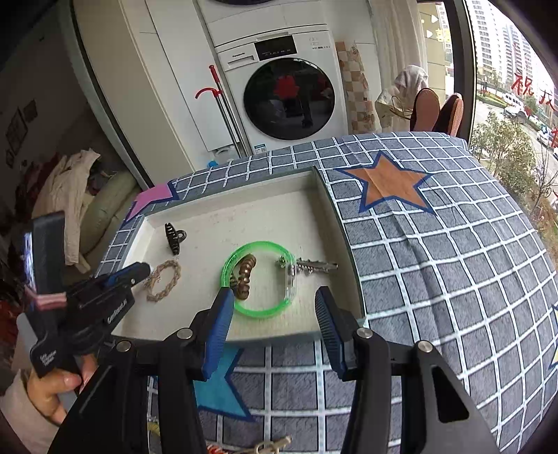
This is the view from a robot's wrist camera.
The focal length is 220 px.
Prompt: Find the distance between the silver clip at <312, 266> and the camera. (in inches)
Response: 8.1

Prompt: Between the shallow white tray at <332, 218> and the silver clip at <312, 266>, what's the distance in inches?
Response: 2.2

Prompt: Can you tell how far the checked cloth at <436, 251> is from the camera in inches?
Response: 7.1

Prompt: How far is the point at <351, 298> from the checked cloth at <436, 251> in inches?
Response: 4.6

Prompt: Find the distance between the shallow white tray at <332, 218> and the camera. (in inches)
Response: 8.6

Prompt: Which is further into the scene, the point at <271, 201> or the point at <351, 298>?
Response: point at <271, 201>

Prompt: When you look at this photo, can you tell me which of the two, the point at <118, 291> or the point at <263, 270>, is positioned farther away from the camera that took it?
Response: point at <263, 270>

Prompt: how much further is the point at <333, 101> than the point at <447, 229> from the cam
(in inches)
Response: 30.9

